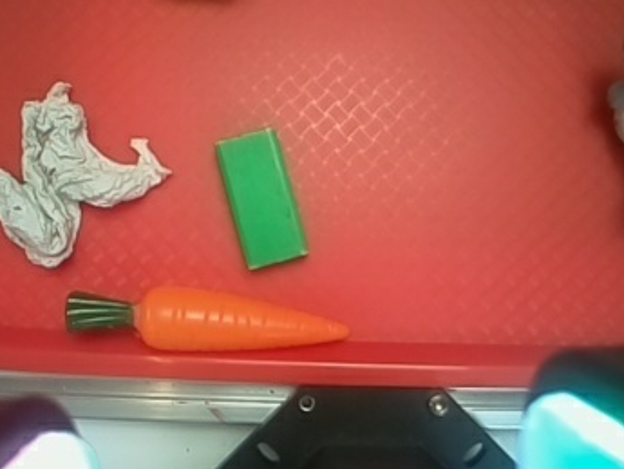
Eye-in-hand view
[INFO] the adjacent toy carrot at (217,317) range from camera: 26.6 cm
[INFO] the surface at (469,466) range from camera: 26.1 cm
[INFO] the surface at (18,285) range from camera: 28.2 cm
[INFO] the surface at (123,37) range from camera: 29.0 cm
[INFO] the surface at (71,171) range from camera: 27.0 cm
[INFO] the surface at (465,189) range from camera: 28.8 cm
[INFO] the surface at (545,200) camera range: 28.8 cm
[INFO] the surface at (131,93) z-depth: 28.8 cm
